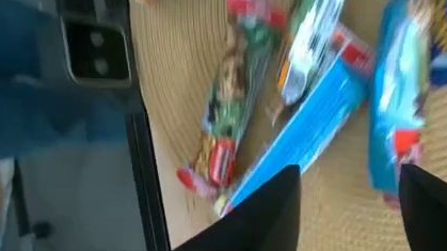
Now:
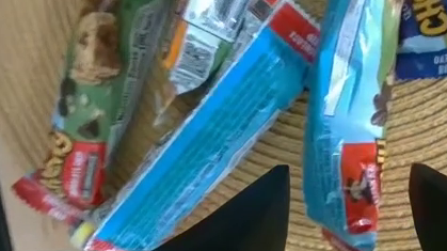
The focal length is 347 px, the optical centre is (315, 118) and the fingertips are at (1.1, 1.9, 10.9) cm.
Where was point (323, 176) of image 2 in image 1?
[381, 153]
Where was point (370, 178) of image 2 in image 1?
[415, 153]
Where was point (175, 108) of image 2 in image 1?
[282, 114]
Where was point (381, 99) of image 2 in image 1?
[419, 101]
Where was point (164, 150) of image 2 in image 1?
[275, 142]
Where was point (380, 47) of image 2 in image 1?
[415, 66]
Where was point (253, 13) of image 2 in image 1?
[330, 49]
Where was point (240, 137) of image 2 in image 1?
[325, 130]
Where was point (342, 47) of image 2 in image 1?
[389, 69]
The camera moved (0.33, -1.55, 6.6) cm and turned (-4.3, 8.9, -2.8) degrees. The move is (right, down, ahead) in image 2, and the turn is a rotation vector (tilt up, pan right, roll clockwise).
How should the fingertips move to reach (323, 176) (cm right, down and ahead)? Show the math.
Same point in image 1: (381, 153)
Lens distortion: small
Corrected for the turn = (381, 153) rotated by (4.3, -8.9, 2.8) degrees = (325, 128)
Disparity in y = 128 - 176 = -48 px
Pixels from centre = 128 - 118 = 10 px
Depth = (focal length * move down - pixels from centre * move ahead) / disparity = (347 * (-1.55) - 10 * 6.6) / (-48) = (-537.85 - 66) / (-48) = -603.85 / (-48) = 12.6 cm
Right of the camera = (x - centre x) * depth / focal length = (323 - 315) * 12.6 / 347 = 0.3 cm
Down from the camera = (y - centre y) * depth / focal length = (176 - 118) * 12.6 / 347 = 2.1 cm
From the fingertips = (right, down, depth) - fingertips = (0.3, 2.1, 12.6) - (1.1, 1.9, 10.9) = (-0.8, 0.2, 1.7) cm
Would closing now pinch that exact spot? maybe
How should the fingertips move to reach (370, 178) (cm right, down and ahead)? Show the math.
Same point in image 1: (415, 153)
Lens distortion: small
Corrected for the turn = (415, 153) rotated by (4.3, -8.9, 2.8) degrees = (357, 129)
Disparity in y = 129 - 178 = -49 px
Pixels from centre = 129 - 118 = 11 px
Depth = (focal length * move down - pixels from centre * move ahead) / disparity = (347 * (-1.55) - 11 * 6.6) / (-49) = (-537.85 - 72.6) / (-49) = -610.45 / (-49) = 12.5 cm
Right of the camera = (x - centre x) * depth / focal length = (370 - 315) * 12.5 / 347 = 2.0 cm
Down from the camera = (y - centre y) * depth / focal length = (178 - 118) * 12.5 / 347 = 2.2 cm
From the fingertips = (right, down, depth) - fingertips = (2.0, 2.2, 12.5) - (1.1, 1.9, 10.9) = (0.9, 0.3, 1.6) cm
Would closing now pinch that exact spot? maybe
